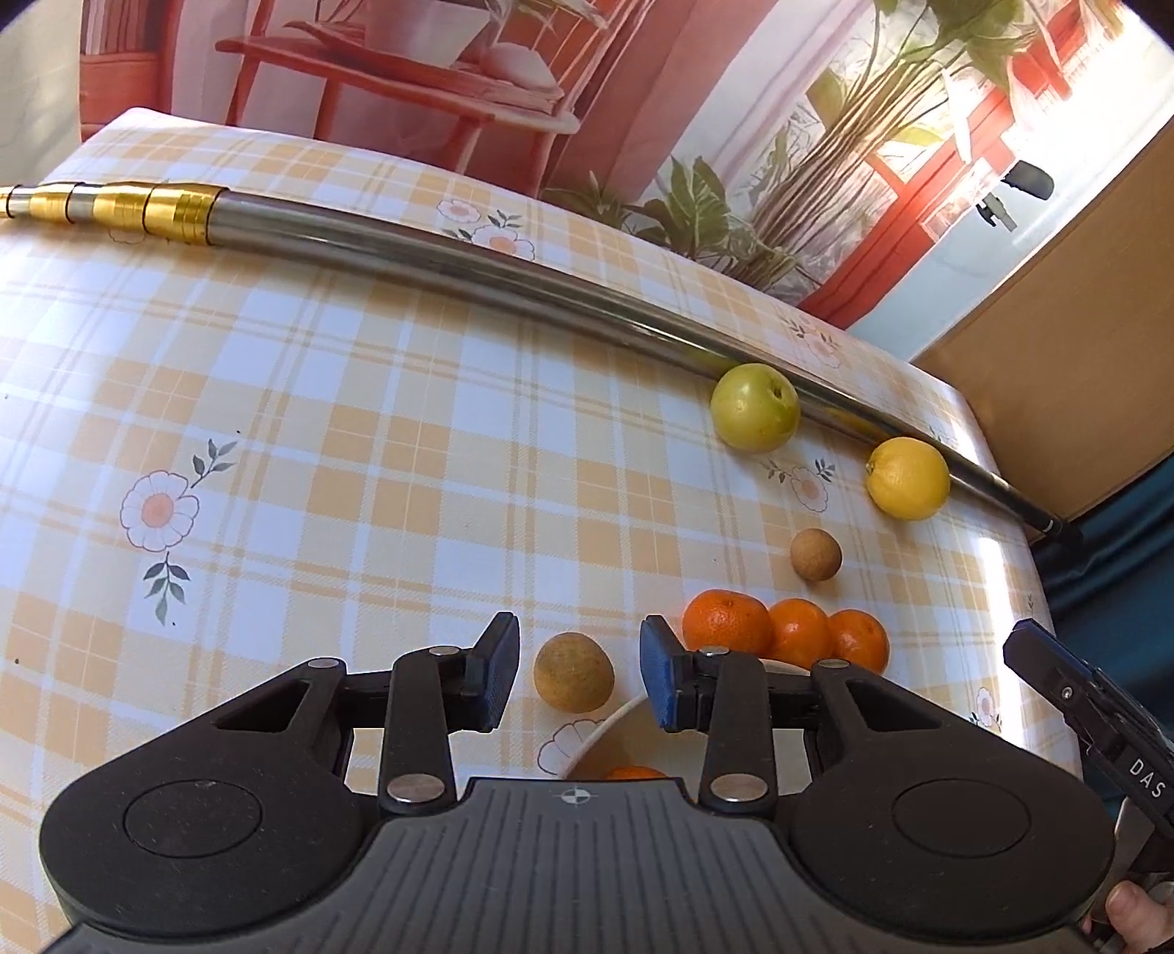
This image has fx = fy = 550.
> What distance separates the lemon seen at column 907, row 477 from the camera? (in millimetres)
297 millimetres
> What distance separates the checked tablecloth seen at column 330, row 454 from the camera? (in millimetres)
192 millimetres
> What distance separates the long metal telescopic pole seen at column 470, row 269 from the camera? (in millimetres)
241 millimetres
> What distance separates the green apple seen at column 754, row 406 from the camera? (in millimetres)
263 millimetres
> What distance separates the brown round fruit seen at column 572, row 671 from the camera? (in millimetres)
173 millimetres
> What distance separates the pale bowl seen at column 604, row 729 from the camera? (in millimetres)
156 millimetres
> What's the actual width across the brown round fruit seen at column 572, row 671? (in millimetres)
26 millimetres
